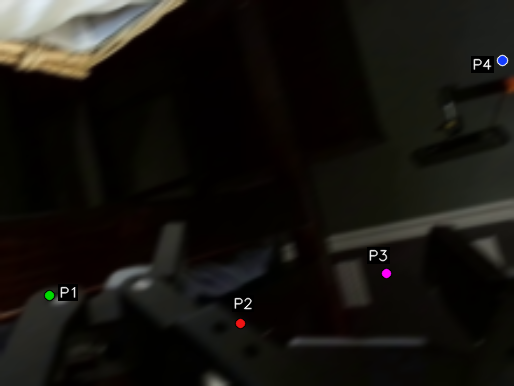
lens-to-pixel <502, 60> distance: 205.1 centimetres
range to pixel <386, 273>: 232.2 centimetres
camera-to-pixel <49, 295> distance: 10.3 centimetres
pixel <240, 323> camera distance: 9.3 centimetres
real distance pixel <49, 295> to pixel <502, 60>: 231.8 centimetres
